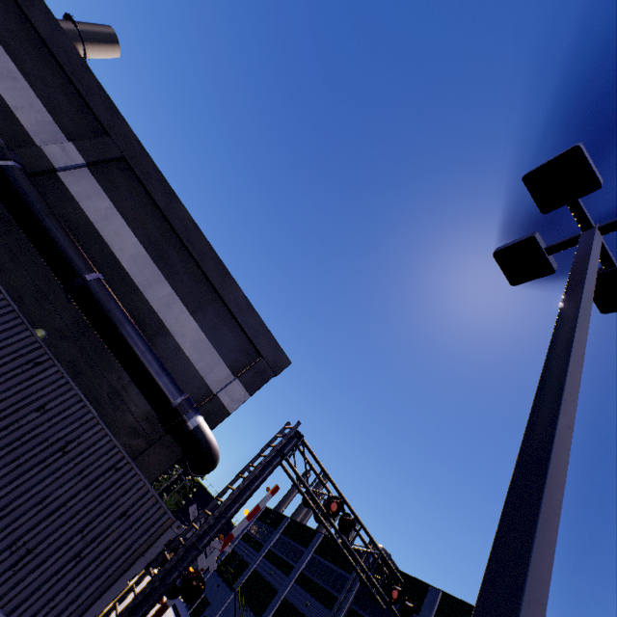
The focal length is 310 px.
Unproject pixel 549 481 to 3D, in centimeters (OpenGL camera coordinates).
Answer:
(131, -94, -167)

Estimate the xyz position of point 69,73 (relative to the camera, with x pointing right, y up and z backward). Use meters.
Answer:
(-9.58, 9.42, -12.38)

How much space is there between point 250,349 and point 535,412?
12.0m

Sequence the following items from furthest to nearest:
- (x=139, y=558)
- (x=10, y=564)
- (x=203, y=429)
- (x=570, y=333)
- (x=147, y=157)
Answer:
1. (x=147, y=157)
2. (x=203, y=429)
3. (x=139, y=558)
4. (x=10, y=564)
5. (x=570, y=333)

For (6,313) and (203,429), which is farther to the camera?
(203,429)

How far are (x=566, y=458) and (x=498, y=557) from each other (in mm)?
798

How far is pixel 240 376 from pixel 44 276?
7456 mm

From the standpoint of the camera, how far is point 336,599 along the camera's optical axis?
28906 mm

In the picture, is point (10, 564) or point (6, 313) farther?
point (6, 313)

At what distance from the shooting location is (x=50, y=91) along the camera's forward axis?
12.0 meters

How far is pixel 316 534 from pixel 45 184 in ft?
140

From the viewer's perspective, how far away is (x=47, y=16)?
1259 centimetres

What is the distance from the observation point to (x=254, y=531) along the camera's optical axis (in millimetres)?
45688

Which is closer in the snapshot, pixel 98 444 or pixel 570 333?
pixel 570 333

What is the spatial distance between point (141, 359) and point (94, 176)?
25.3 ft

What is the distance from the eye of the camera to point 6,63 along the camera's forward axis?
11.5 metres

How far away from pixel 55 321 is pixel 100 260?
8.43 ft

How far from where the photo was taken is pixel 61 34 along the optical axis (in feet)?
41.6

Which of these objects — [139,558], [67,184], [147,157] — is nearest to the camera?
[139,558]

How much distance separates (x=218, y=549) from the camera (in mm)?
10047

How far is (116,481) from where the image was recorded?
595 centimetres

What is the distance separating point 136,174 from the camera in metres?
12.7

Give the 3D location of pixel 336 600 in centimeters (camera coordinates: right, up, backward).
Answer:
(266, -2725, -2883)
